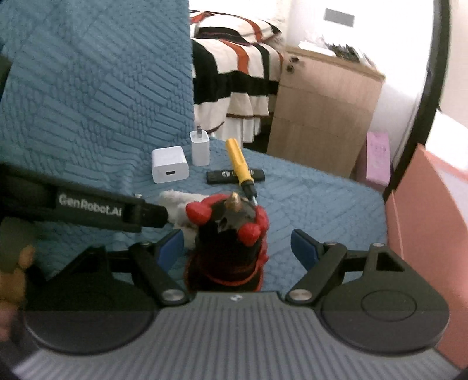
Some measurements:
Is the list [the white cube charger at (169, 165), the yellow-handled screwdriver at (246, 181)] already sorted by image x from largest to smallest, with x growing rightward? no
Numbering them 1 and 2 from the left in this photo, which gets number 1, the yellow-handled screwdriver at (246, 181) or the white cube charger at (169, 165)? the white cube charger
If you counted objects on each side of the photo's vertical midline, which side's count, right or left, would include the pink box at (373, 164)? right
